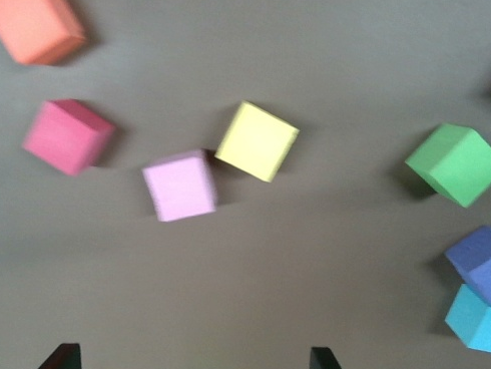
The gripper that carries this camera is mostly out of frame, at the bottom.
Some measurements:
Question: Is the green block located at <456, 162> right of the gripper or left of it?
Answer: To center on the green block located at <456, 162>, the arm must translate right.

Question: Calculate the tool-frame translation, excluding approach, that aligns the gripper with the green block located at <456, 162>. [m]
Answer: In the gripper's own frame, pointing the fingers straight at the green block located at <456, 162> calls for a shift of 0.256 meters to the right and 0.100 meters up.

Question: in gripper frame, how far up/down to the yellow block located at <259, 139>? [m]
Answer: The up/down offset of the yellow block located at <259, 139> from the tool axis, in the end effector's frame, is 0.124 meters up.

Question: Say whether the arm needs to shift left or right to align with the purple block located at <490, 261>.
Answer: To line up with the purple block located at <490, 261>, the gripper must shift right.

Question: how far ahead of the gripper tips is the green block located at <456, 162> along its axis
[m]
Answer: Along where the gripper points, the separation between its tips and the green block located at <456, 162> is 0.248 meters.

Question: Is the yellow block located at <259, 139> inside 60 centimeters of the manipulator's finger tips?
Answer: yes

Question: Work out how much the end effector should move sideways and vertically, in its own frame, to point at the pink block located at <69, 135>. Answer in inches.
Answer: To line the gripper up with the pink block located at <69, 135> in its own frame, it should move 5.9 inches to the left and 5.1 inches up.

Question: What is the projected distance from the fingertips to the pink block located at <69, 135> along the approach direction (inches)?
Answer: Moving straight along its axis, the tool tip reaches the level of the pink block located at <69, 135> after 10.2 inches.

